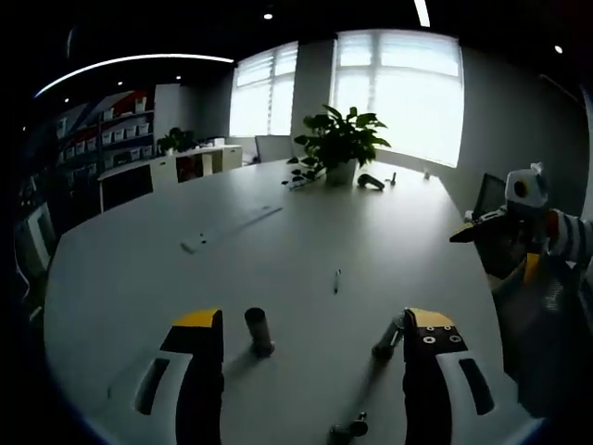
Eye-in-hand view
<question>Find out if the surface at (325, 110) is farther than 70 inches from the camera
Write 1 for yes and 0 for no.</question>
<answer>1</answer>
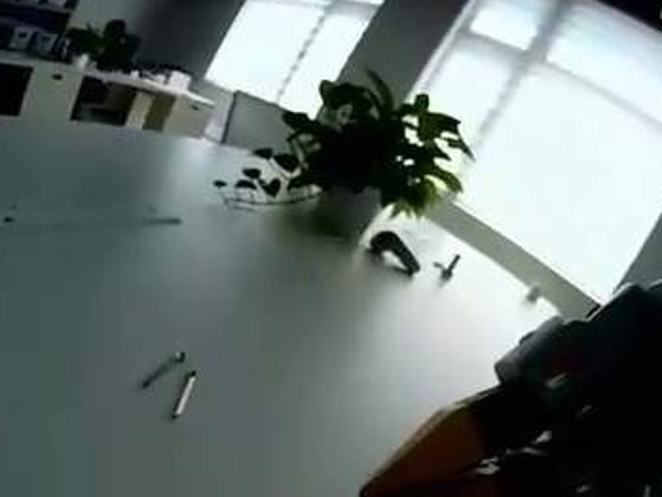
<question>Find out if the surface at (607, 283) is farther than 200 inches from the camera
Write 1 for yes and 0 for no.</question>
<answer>0</answer>
